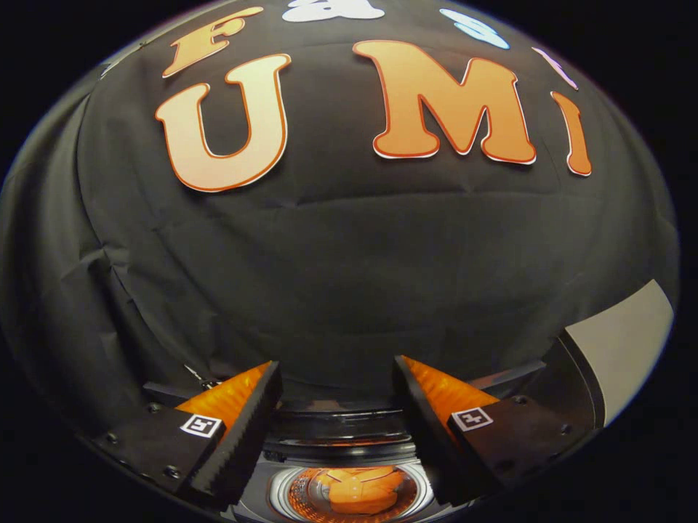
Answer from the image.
(1) What's the camera's distance to point (341,111)?
Solution: ~0.333 metres
(2) Any idea how far point (521,224) is from point (172,238)?
Solution: ~0.853 metres
(3) how far apart point (175,165) and point (341,111)
Solution: ~0.380 metres
(4) Compare the depth of point (175,165) and point (155,217). Which is farther?
Solution: Point (155,217)
